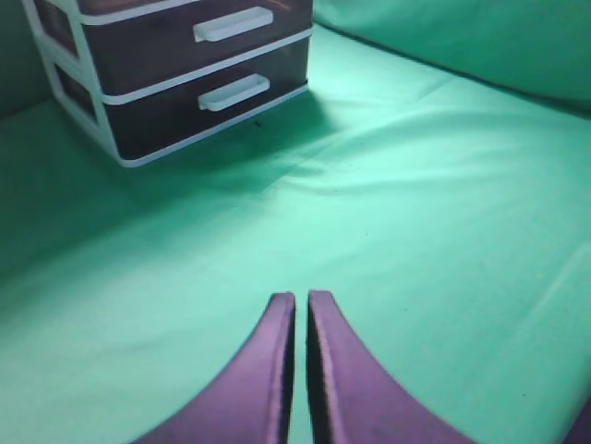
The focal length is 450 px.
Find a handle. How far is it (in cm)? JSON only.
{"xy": [245, 88], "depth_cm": 62.6}
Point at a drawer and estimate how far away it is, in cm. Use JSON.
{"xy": [144, 51], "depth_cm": 51.4}
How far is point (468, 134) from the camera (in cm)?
67.8
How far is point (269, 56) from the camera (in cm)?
65.6
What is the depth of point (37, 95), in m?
0.70
